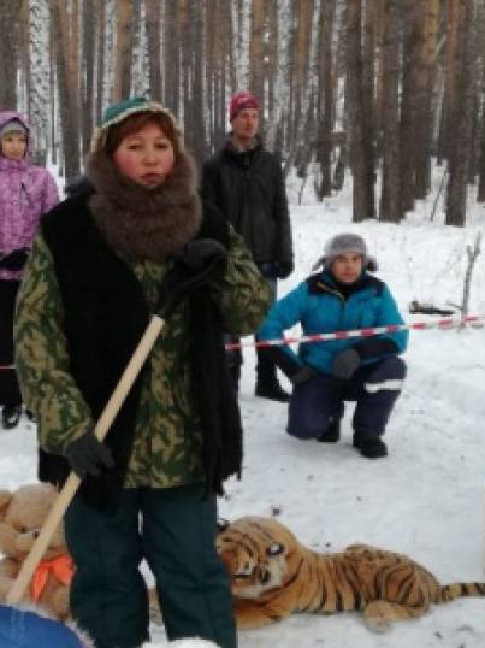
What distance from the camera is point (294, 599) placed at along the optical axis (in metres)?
3.58

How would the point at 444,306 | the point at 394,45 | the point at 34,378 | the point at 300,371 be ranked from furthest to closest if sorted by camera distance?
the point at 394,45 → the point at 444,306 → the point at 300,371 → the point at 34,378

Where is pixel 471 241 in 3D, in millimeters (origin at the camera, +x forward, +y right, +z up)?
(13393, 3126, 1137)

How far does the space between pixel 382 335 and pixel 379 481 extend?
85 cm

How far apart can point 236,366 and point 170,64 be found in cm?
1967

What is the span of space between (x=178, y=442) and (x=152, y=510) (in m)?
0.24

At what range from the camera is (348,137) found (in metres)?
25.2

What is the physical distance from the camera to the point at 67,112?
19.4m

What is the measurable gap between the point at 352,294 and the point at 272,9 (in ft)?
70.5

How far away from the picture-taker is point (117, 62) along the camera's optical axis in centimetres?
1664

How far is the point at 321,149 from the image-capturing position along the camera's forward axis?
20253 mm

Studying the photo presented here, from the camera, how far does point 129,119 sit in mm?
2636

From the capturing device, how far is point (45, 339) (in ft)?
8.83

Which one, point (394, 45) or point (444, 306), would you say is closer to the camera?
point (444, 306)

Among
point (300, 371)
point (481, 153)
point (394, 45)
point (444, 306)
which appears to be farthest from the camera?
point (481, 153)

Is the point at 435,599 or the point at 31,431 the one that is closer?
the point at 435,599

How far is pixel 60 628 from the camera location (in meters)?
1.32

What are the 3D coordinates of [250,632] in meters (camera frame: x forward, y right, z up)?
(3.52, 0.03, -1.13)

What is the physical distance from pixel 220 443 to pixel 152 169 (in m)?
0.79

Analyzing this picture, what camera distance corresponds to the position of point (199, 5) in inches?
822

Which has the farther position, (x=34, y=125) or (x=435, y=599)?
(x=34, y=125)

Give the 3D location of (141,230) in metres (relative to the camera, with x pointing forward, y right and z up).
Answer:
(2.62, -0.28, 0.26)

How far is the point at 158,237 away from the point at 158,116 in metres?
0.34
